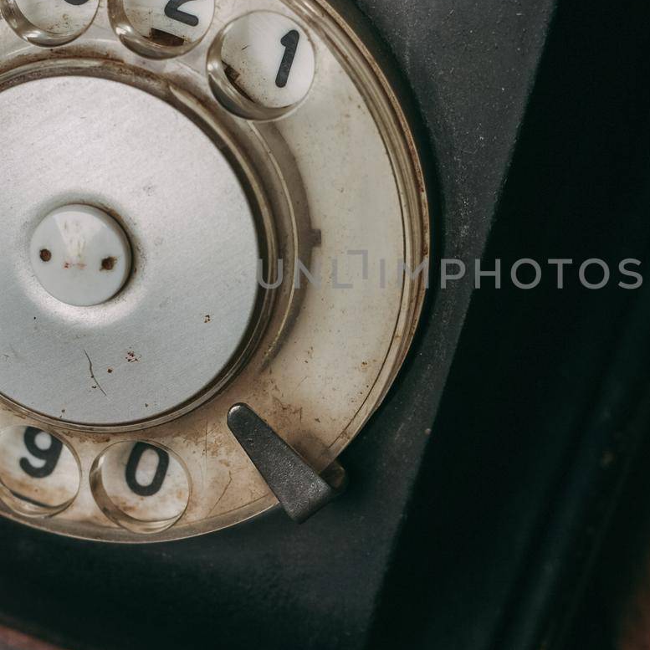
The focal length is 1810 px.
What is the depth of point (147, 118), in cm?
21.5
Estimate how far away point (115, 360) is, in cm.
22.0
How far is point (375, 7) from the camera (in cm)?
21.9
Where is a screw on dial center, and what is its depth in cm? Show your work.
Pixel: (80, 255)
Edges: (47, 215), (114, 296)
Size in the image = √((114 − 47)² + (296 − 215)²) = 105 px
Physical size ≈ 1.2 cm
Distance from the camera = focal length × physical size / size in the image = 1810 × 1.2 / 105 = 20.7 cm
